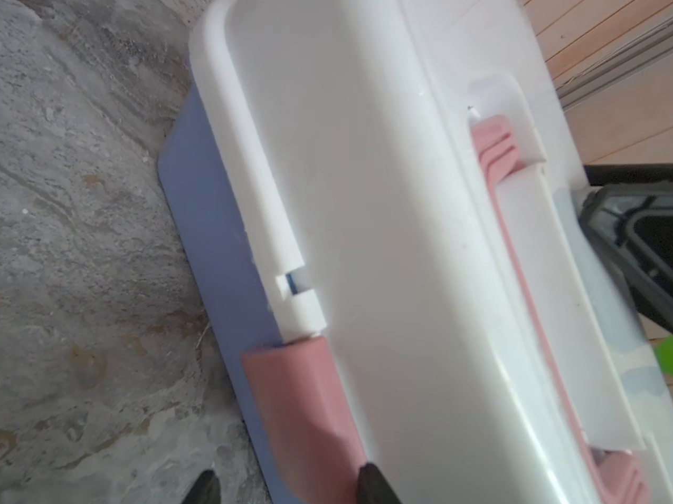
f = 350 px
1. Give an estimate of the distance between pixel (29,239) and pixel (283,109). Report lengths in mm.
110 millimetres
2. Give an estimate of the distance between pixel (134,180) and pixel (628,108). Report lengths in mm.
859 millimetres
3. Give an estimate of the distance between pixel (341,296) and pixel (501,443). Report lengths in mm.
50 millimetres
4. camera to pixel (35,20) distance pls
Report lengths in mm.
151 millimetres
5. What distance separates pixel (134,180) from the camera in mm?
161 millimetres
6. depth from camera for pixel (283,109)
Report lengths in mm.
103 millimetres
